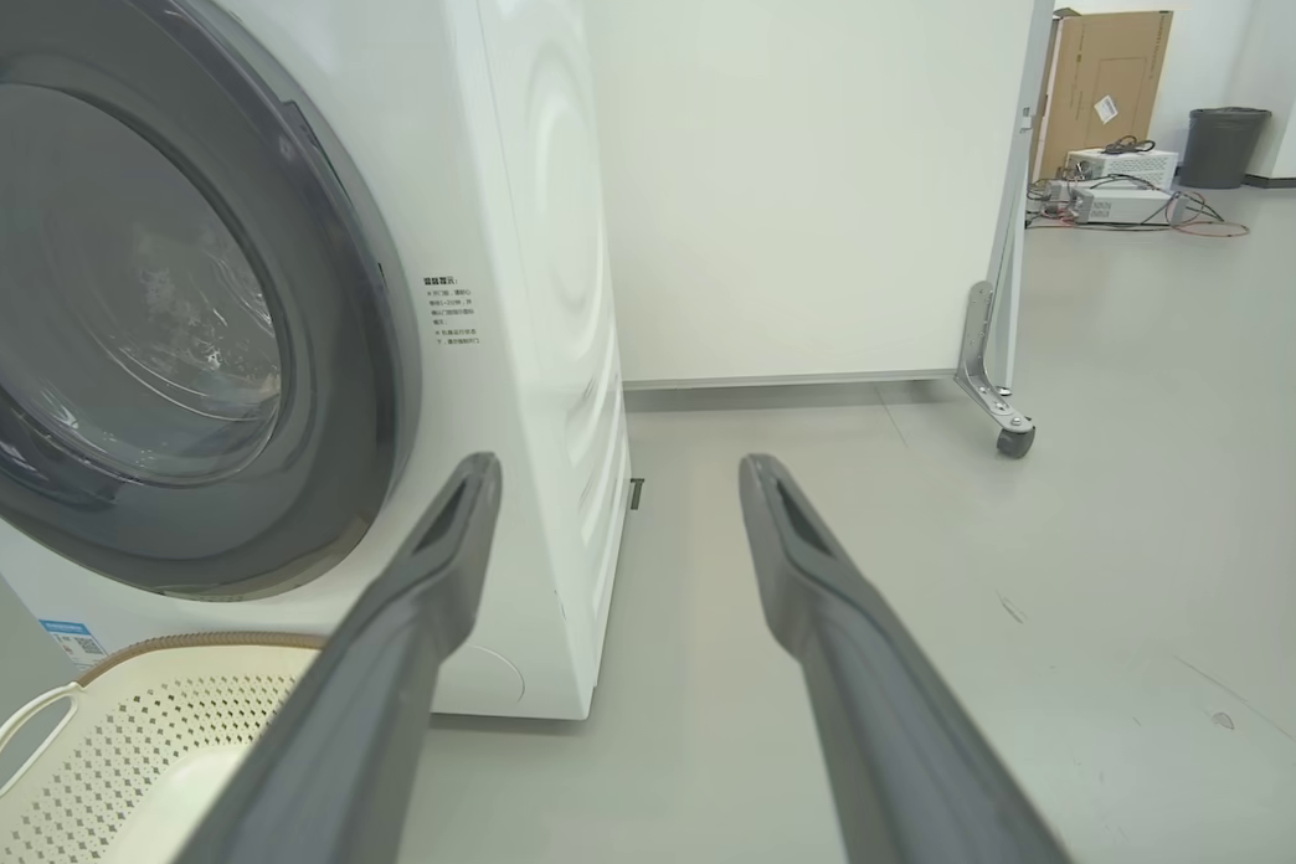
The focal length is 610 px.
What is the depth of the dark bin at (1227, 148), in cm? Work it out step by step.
Actual size ≈ 28.4 cm
Endpoints: (1187, 142), (1251, 152)
Apparent size = √((1251 - 1187)² + (152 - 142)²) = 65 px
Distance from the camera = focal length · actual size / apparent size = 610 · 28.4 / 65 = 266.5 cm
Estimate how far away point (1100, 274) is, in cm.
171.2
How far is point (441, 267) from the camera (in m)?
0.38
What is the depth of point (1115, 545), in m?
0.76
